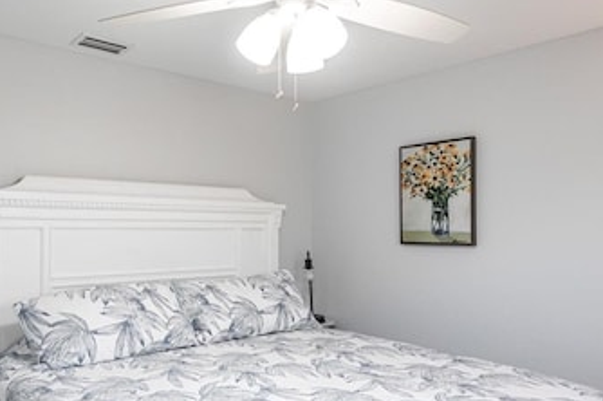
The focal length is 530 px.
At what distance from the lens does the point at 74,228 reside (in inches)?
106

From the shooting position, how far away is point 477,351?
3.18 m

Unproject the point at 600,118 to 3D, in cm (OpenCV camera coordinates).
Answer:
(142, -38, 284)

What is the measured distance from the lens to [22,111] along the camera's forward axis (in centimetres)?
263

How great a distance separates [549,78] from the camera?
3.01 m

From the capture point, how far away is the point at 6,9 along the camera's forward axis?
2.30m

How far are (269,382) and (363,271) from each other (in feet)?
5.88

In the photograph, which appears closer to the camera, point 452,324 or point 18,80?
point 18,80

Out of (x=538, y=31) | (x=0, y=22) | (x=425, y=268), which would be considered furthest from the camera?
(x=425, y=268)

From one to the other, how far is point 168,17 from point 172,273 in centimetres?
171

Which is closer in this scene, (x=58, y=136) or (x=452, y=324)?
(x=58, y=136)

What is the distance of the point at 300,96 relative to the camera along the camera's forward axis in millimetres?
4022

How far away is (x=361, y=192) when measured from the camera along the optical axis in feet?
12.4

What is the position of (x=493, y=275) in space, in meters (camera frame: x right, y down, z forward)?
(1.06, 0.43, 3.15)

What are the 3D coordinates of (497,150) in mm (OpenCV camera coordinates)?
(1065, -263, 3179)

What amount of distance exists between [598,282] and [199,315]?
6.46 ft

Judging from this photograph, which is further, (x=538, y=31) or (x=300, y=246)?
(x=300, y=246)

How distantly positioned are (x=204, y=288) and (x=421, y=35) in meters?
1.66

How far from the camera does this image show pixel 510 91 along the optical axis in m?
3.14

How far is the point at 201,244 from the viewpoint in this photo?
10.6 feet

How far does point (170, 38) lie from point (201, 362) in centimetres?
164

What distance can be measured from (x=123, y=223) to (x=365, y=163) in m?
1.73

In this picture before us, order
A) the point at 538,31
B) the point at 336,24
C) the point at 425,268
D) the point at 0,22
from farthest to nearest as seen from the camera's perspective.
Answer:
the point at 425,268 → the point at 538,31 → the point at 0,22 → the point at 336,24
